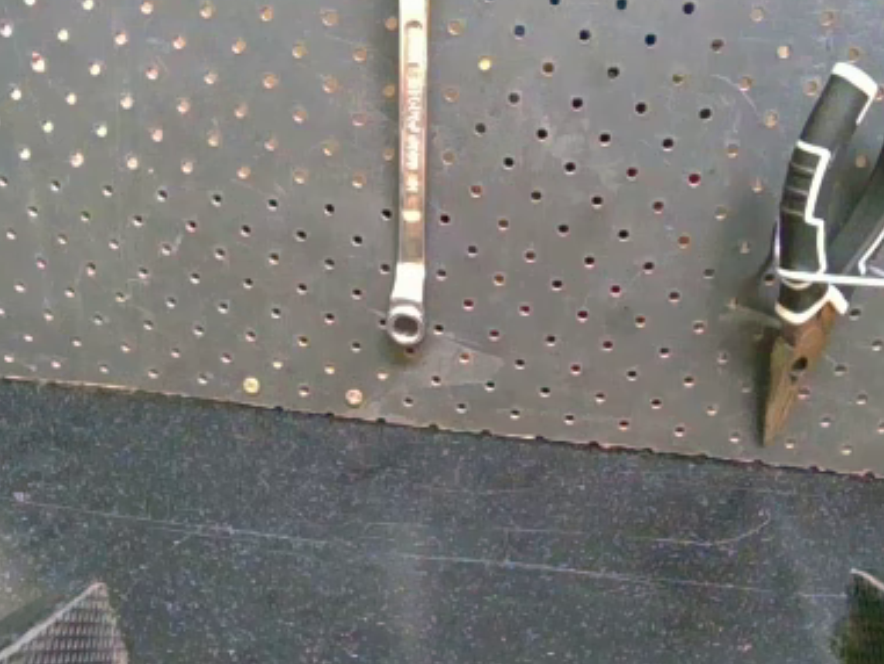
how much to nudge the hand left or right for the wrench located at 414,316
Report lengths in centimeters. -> 3.7cm left.
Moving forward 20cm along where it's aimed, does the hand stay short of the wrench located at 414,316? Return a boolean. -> True
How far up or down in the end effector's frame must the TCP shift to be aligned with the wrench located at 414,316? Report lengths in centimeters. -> 6.6cm down.
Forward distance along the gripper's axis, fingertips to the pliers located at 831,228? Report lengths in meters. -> 0.226m.
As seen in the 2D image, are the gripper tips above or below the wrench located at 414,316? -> Below.
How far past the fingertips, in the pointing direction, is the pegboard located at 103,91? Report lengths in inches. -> 10.4in.
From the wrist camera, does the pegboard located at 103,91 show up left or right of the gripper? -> Left.
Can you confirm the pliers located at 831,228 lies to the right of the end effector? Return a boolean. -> True
